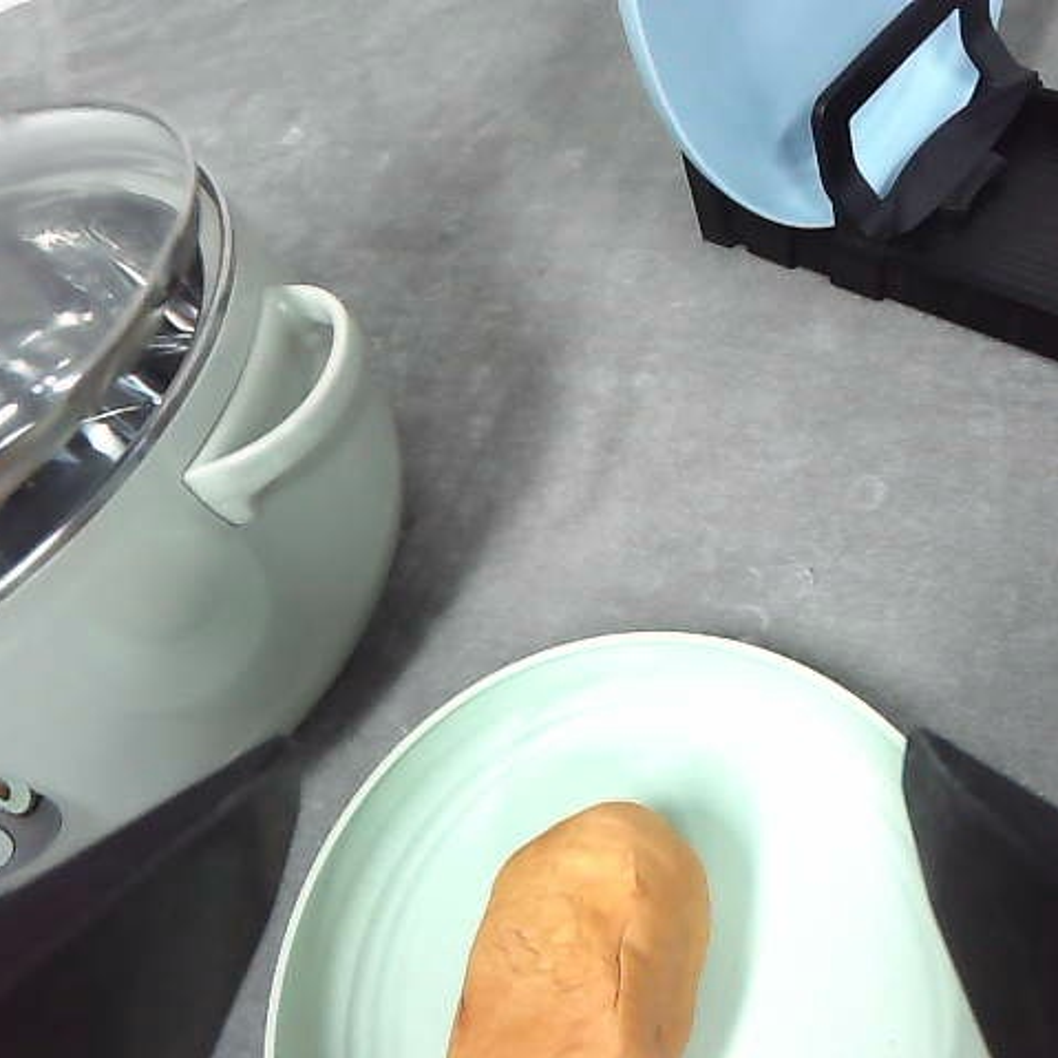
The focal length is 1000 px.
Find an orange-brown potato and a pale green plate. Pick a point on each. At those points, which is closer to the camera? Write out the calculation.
Orange-brown potato: pixel (586, 939), depth ≈ 23.8 cm
Pale green plate: pixel (802, 749), depth ≈ 29.7 cm
Depths: 23.8 < 29.7
Closer to the camera: orange-brown potato
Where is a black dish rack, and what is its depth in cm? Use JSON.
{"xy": [1028, 244], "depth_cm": 38.4}
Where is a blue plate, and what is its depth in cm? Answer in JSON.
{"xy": [758, 89], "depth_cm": 38.0}
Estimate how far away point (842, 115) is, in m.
0.362
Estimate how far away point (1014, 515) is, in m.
0.331
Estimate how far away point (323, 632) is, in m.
0.328
